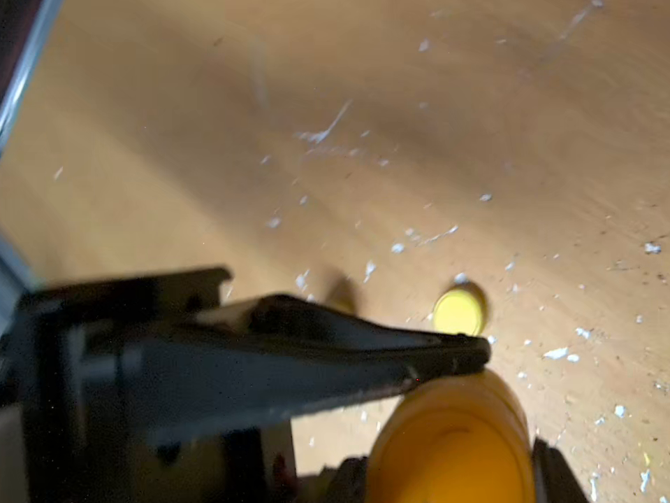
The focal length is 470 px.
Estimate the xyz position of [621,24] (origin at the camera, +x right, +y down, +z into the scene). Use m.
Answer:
(0.168, -0.125, 0.239)

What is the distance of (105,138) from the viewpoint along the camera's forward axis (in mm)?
471

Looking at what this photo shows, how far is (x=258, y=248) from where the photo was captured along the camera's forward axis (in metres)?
0.384

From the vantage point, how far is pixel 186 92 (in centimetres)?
41.9

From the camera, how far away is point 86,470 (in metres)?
0.115

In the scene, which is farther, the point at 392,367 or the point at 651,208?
the point at 651,208

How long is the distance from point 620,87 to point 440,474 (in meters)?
0.249

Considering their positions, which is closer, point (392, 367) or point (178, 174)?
point (392, 367)

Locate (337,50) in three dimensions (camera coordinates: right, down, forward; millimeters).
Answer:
(4, -138, 341)

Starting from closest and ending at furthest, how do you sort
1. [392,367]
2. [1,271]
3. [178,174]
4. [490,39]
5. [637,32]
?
[392,367] → [637,32] → [490,39] → [178,174] → [1,271]

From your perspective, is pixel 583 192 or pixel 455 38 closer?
pixel 583 192

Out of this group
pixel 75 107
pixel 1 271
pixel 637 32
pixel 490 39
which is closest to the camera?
pixel 637 32

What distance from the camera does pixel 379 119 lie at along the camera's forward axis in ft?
1.068

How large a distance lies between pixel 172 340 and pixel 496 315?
0.223 meters

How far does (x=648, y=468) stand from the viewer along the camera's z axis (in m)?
0.246

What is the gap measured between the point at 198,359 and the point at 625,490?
0.869 ft

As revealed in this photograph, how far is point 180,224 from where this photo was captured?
1.399 ft

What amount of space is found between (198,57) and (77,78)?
147 mm

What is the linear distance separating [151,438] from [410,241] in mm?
227

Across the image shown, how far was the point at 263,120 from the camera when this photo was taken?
0.378 metres

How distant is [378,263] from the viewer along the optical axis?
33.0cm

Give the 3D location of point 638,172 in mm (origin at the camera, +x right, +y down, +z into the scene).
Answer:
(176, -42, 239)

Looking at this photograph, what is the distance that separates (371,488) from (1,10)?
0.668 metres
